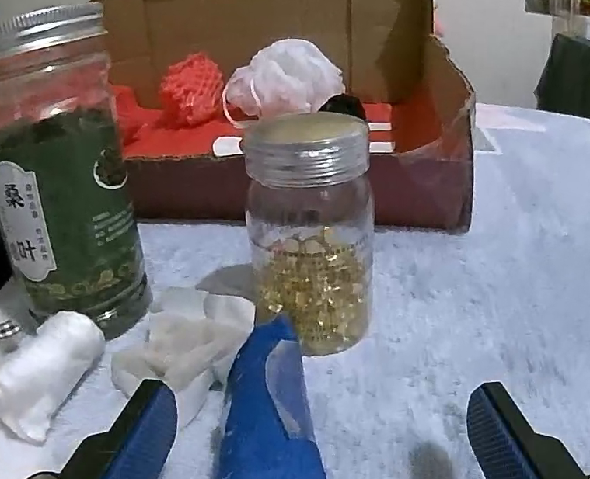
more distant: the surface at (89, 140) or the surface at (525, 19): the surface at (525, 19)
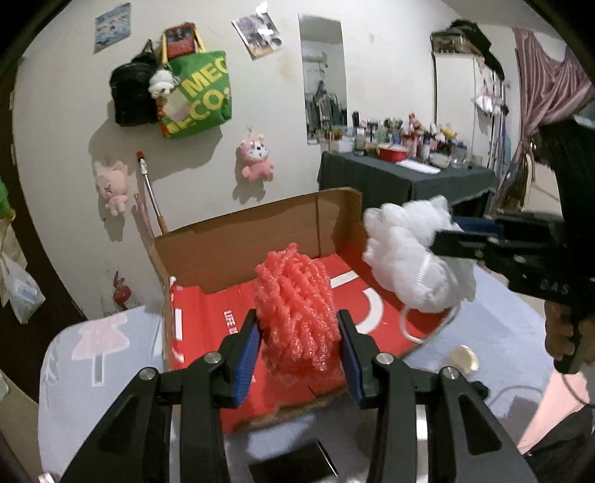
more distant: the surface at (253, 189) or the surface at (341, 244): the surface at (253, 189)
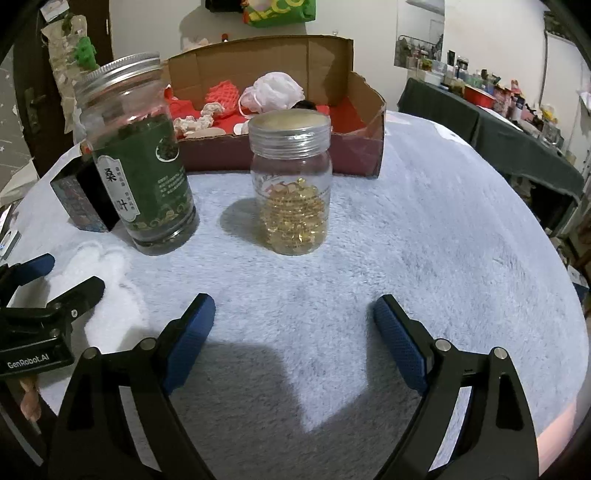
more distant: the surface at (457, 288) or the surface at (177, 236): the surface at (177, 236)
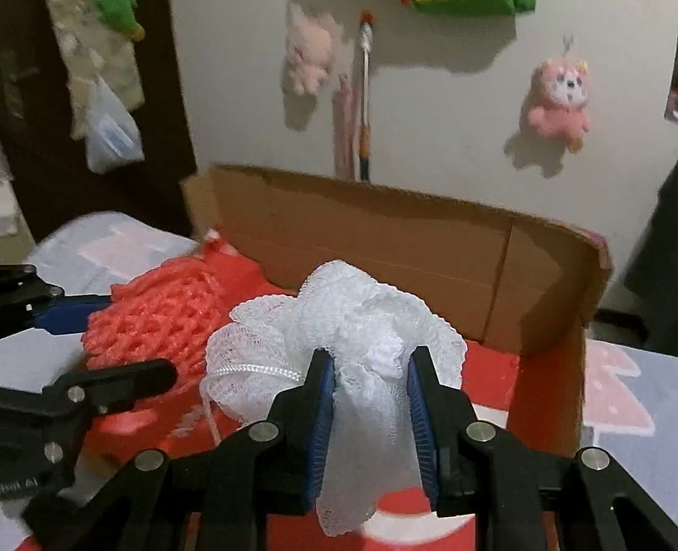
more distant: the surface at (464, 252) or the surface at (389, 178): the surface at (389, 178)
